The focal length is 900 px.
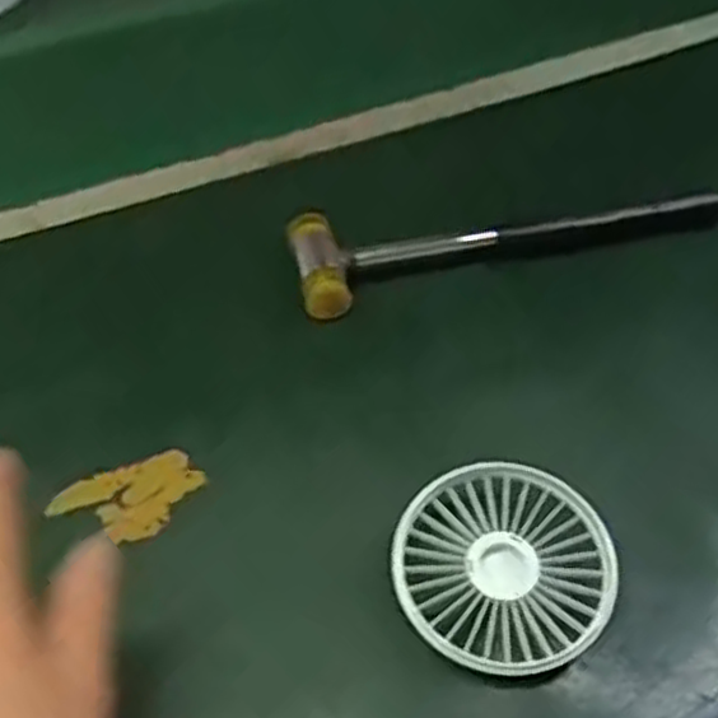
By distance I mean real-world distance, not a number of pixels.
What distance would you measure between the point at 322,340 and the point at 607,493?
157 mm

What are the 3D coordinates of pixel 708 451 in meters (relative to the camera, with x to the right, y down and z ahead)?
(0.163, 0.044, 0.425)

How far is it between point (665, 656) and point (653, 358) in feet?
0.499

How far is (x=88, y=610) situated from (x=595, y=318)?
0.945 feet

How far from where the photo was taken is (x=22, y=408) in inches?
17.54

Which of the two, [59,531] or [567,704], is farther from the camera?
[59,531]

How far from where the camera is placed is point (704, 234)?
0.496 m

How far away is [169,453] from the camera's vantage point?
422 millimetres

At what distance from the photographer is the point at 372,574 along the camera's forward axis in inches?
14.85

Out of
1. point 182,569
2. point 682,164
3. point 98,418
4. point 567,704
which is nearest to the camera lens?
point 567,704

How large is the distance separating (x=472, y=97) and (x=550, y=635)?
361mm

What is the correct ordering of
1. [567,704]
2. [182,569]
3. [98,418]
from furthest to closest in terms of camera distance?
[98,418]
[182,569]
[567,704]

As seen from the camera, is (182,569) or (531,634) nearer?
(531,634)

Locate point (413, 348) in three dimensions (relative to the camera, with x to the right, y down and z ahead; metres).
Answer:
(0.027, -0.005, 0.458)

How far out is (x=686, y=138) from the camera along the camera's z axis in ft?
1.889

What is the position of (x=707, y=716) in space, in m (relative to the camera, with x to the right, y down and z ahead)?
(0.135, 0.139, 0.344)

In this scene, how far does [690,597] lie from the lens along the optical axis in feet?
1.241

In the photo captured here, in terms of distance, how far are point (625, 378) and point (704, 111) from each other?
0.207 meters

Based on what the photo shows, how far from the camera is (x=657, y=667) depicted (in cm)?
35.9

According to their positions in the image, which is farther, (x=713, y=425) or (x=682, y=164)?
(x=682, y=164)

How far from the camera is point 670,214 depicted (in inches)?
19.80

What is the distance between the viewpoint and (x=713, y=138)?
56.6 centimetres

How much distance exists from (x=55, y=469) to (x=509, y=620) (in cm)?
22.5
